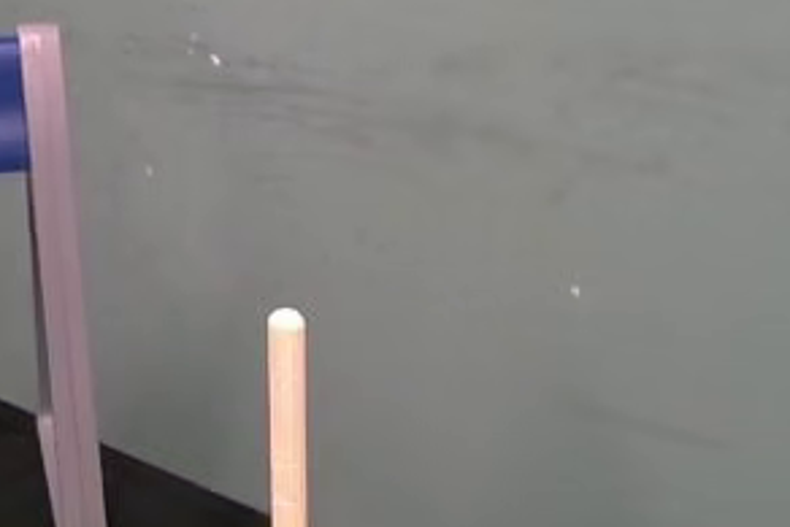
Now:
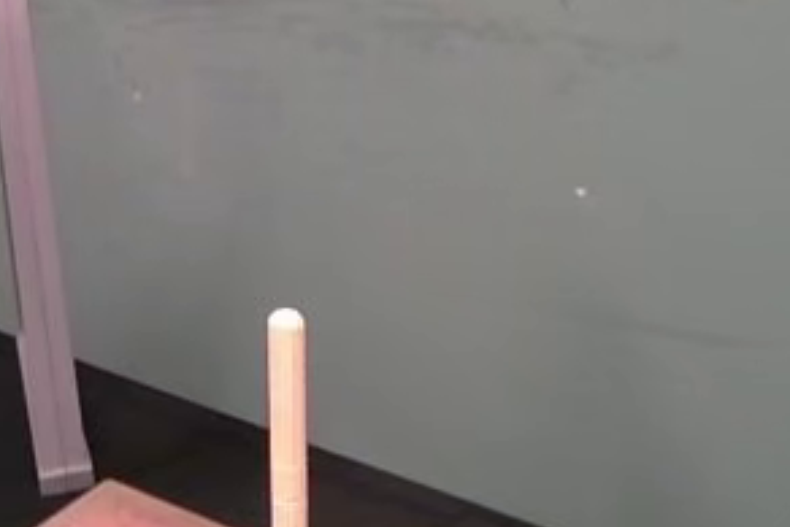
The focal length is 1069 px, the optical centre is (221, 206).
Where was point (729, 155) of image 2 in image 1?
[715, 265]
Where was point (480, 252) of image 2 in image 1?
[477, 341]
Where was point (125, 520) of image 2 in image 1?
out of view
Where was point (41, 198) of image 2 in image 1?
[75, 302]
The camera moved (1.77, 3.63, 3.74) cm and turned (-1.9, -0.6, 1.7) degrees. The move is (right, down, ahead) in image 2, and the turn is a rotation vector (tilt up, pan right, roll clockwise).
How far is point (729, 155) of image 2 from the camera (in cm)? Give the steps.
Match in image 1: (715, 265)
Lens distortion: small
Corrected for the turn = (715, 265) rotated by (1.9, 0.6, -1.7) degrees = (729, 215)
Disparity in y = 215 - 155 = 60 px
Pixels from centre = 215 - 206 = 9 px
Depth = (focal length * move down - pixels from centre * move ahead) / disparity = (1069 * 3.63 - 9 * 3.74) / 60 = (3880.47 - 33.66) / 60 = 3846.81 / 60 = 64.1 cm
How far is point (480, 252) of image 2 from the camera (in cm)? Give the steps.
Match in image 1: (477, 341)
Lens distortion: small
Corrected for the turn = (477, 341) rotated by (1.9, 0.6, -1.7) degrees = (491, 298)
Disparity in y = 298 - 252 = 46 px
Pixels from centre = 298 - 206 = 92 px
Depth = (focal length * move down - pixels from centre * move ahead) / disparity = (1069 * 3.63 - 92 * 3.74) / 46 = (3880.47 - 344.08) / 46 = 3536.39 / 46 = 76.9 cm
